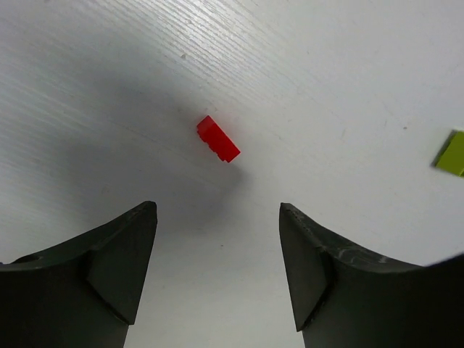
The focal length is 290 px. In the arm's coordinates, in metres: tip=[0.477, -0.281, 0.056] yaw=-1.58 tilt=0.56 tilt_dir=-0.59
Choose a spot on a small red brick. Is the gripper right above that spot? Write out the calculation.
Small red brick: pixel (217, 138)
Where the gripper would land: (200, 181)
Offset right in the picture ≈ 0.007 m
Offset up in the picture ≈ 0.032 m
Picture right, in the arm's axes = (cos(yaw), sin(yaw)) = (cos(-1.58), sin(-1.58)) = (-0.009, -1.000)
Picture up, in the arm's axes = (-sin(yaw), cos(yaw)) = (1.000, -0.009)
Move = offset right · picture right + offset up · picture up = 0.007 · (-0.009, -1.000) + 0.032 · (1.000, -0.009) = (0.032, -0.007) m
Target = tip + move = (0.477, -0.281) + (0.032, -0.007) = (0.509, -0.288) m
Length of the move = √(0.032² + (-0.007)²) = 0.033 m
Lined up (within 0.02 m)? 0.033 ≥ 0.02, so no
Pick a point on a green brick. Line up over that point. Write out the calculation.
Green brick: pixel (453, 153)
Where the gripper would land: (200, 181)
Offset right in the picture ≈ 0.195 m
Offset up in the picture ≈ 0.004 m
Picture right, in the arm's axes = (cos(yaw), sin(yaw)) = (cos(-1.58), sin(-1.58)) = (-0.009, -1.000)
Picture up, in the arm's axes = (-sin(yaw), cos(yaw)) = (1.000, -0.009)
Move = offset right · picture right + offset up · picture up = 0.195 · (-0.009, -1.000) + 0.004 · (1.000, -0.009) = (0.002, -0.195) m
Target = tip + move = (0.477, -0.281) + (0.002, -0.195) = (0.479, -0.476) m
Length of the move = √(0.002² + (-0.195)²) = 0.195 m
Lined up before moving (within 0.02 m)? 0.195 ≥ 0.02, so no
